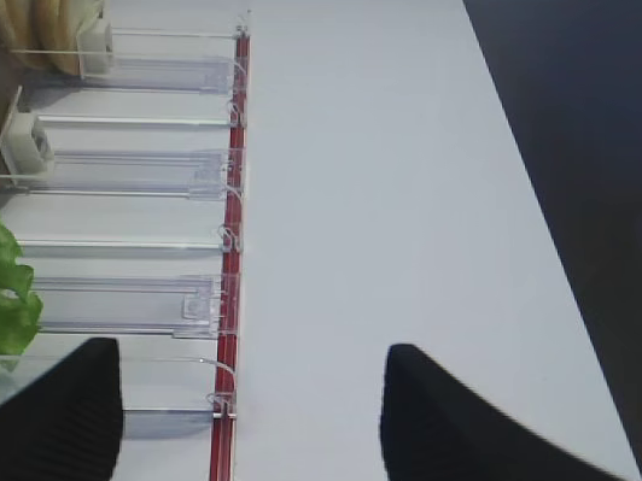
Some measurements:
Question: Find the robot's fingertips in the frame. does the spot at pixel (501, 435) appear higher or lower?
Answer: lower

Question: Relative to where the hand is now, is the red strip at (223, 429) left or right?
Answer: left

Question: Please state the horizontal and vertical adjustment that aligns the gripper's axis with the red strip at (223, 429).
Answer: left 17 mm, down 124 mm

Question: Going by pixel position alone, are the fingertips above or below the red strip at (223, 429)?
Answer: above

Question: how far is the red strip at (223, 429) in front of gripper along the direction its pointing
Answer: 136 mm

